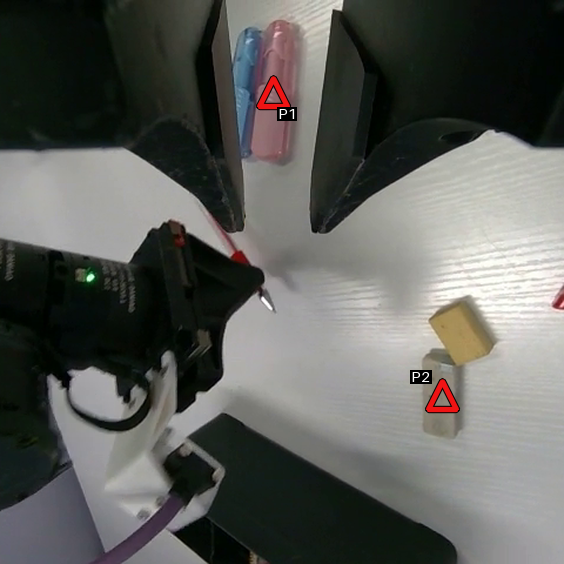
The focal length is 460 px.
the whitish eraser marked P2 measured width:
2 centimeters
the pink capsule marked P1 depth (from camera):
29 centimeters
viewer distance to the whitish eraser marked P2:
28 centimeters
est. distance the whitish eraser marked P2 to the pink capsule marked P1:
22 centimeters
